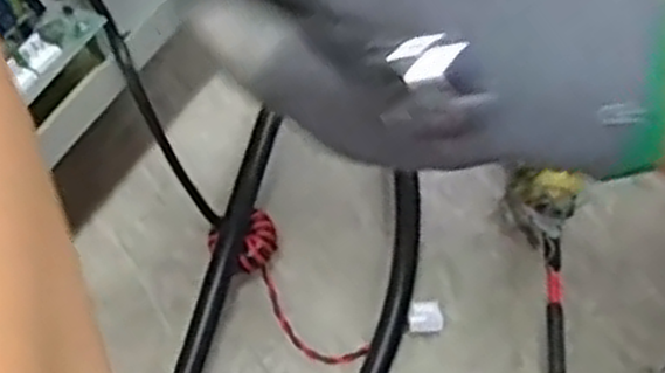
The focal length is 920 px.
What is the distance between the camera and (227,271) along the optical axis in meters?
0.371

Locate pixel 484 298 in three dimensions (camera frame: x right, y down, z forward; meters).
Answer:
(0.064, 0.048, 0.413)

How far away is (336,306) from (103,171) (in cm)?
11.8

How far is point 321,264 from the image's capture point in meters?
0.407

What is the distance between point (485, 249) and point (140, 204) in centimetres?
15.3

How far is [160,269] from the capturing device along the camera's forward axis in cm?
39.9

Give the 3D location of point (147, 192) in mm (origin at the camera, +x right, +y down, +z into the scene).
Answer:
(-83, 3, 407)

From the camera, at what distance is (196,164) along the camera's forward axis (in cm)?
39.6

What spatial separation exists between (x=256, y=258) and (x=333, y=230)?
0.048 meters

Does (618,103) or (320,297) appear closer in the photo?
(618,103)

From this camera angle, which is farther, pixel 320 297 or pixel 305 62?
pixel 320 297

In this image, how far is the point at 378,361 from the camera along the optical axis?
1.258 ft

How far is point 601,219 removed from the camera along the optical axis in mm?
428

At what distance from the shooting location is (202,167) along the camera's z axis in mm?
398

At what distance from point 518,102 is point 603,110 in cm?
2.6

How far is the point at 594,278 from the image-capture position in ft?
1.384

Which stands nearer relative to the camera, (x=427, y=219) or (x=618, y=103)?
(x=618, y=103)

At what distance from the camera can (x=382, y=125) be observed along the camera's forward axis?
257 mm

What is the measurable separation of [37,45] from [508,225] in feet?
0.717

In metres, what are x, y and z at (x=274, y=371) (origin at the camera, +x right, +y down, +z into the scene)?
(-0.025, 0.078, 0.390)
